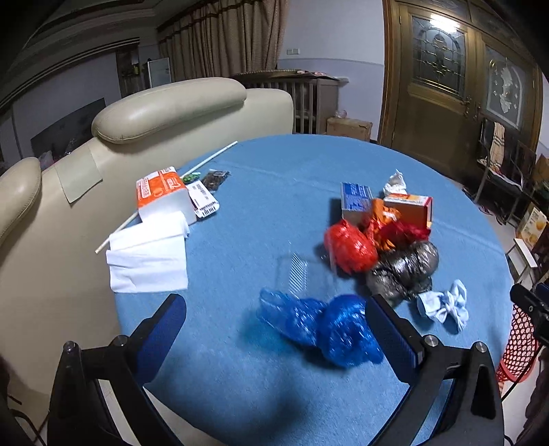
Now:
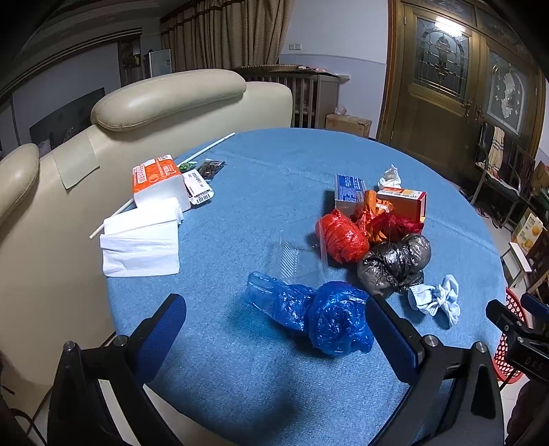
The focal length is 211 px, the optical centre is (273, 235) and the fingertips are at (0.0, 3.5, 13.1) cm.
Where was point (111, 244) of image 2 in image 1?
[118, 259]
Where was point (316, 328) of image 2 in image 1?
[328, 342]
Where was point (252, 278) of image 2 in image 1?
[263, 294]
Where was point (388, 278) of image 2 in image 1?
[397, 287]
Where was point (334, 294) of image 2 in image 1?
[345, 308]
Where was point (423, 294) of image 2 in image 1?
[432, 301]
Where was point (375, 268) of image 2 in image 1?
[385, 278]
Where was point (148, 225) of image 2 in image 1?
[155, 240]
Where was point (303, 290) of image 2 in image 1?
[314, 304]
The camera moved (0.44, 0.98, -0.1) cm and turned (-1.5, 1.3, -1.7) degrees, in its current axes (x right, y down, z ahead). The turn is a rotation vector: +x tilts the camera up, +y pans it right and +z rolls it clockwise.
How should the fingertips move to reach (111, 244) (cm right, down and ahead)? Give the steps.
Match in image 1: (118, 259)
Lens distortion: too large to triangulate
Depth ≈ 23.7 cm
Right of the camera ≈ -23.4 cm
Down from the camera ≈ 1.2 cm
From the fingertips = (right, down, depth) - fingertips = (-23.4, 1.2, 23.7) - (0.0, 3.5, 13.1) = (-23.4, -2.3, 10.6) cm
Between the fingers? no
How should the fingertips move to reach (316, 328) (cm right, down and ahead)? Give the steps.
Match in image 1: (328, 342)
Lens distortion: too large to triangulate
Depth ≈ 15.5 cm
Right of the camera ≈ 3.4 cm
Down from the camera ≈ 7.4 cm
From the fingertips = (right, down, depth) - fingertips = (3.4, 7.4, 15.5) - (0.0, 3.5, 13.1) = (3.4, 3.9, 2.4) cm
Between the fingers? no
